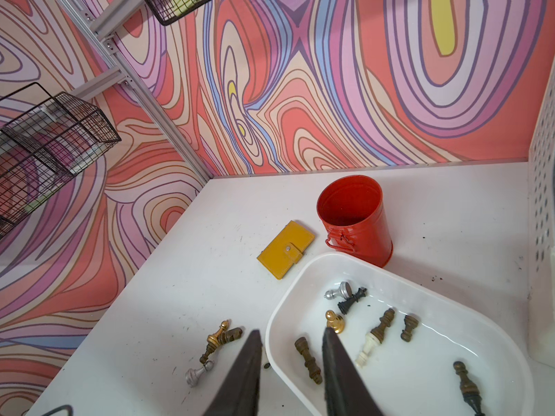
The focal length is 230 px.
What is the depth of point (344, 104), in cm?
48.7
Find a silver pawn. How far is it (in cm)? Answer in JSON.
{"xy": [192, 376], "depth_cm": 36.9}
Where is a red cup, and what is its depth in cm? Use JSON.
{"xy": [350, 204], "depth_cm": 39.5}
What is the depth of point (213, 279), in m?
0.512
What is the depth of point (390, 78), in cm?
41.7
